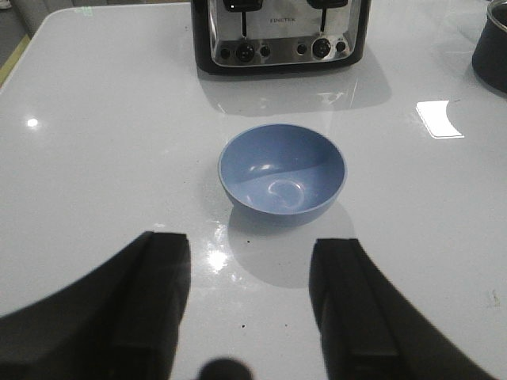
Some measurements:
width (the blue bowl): 5.2 inches
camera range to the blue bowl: 18.2 inches
